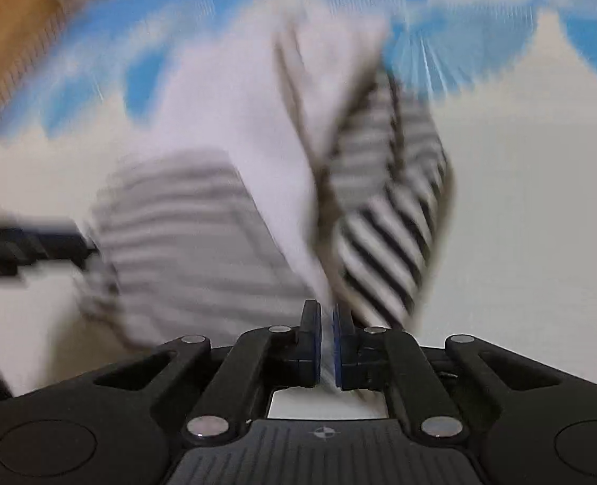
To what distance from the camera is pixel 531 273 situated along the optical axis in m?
0.214

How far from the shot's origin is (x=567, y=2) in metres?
0.291

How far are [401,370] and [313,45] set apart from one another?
22.2 cm

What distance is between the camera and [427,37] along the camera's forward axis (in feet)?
1.131

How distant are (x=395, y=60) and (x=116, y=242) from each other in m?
0.300

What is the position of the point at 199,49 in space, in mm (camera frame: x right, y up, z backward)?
(-91, 169, -315)

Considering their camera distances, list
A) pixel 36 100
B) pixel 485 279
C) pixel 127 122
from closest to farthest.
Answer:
pixel 485 279 < pixel 127 122 < pixel 36 100

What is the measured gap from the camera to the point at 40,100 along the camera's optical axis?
73.8 centimetres

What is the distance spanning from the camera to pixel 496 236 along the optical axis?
233 millimetres

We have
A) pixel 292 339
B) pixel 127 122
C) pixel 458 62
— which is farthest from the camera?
pixel 127 122

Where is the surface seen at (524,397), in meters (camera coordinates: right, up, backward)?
(0.040, -0.029, -0.059)

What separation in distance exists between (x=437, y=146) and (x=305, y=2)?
13.84 inches

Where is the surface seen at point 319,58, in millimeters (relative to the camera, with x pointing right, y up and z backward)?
(12, 117, -233)

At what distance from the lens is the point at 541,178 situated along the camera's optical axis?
9.26 inches

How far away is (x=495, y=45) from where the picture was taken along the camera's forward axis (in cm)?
30.4

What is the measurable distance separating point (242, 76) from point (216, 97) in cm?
2.6

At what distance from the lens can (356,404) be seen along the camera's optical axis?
0.720ft

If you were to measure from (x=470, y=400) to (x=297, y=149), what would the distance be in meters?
0.177

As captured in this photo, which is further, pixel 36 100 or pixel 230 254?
pixel 36 100

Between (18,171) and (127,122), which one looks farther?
(18,171)

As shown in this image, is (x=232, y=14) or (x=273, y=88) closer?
(x=273, y=88)

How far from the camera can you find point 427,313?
231mm

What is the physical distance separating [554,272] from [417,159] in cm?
11.3
